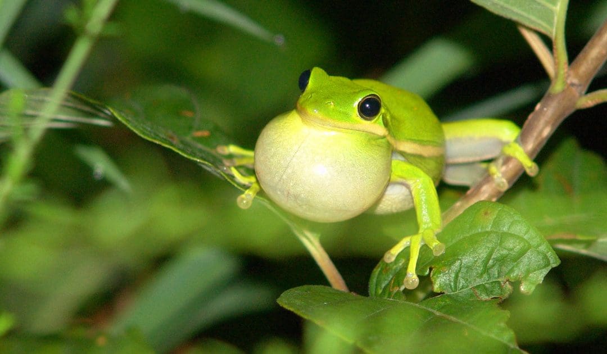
Prompt: Which of the spot at pixel (170, 105) or the green leaf at (476, 256) is the shorter distance from the camera?
Response: The green leaf at (476, 256).

Prompt: The spot at pixel (583, 25) nearer to the lens than the spot at pixel (321, 168)? (yes/no)
Response: No.

Prompt: Can you estimate how far the spot at pixel (321, 168) is from the green leaf at (476, 256), in centimeters? Roughly is fine.
Response: 3 centimeters.

Prompt: How far back from the lens is the green tree frog at (371, 157), in centimeters? Roughly is fine.
Response: 15 centimeters.

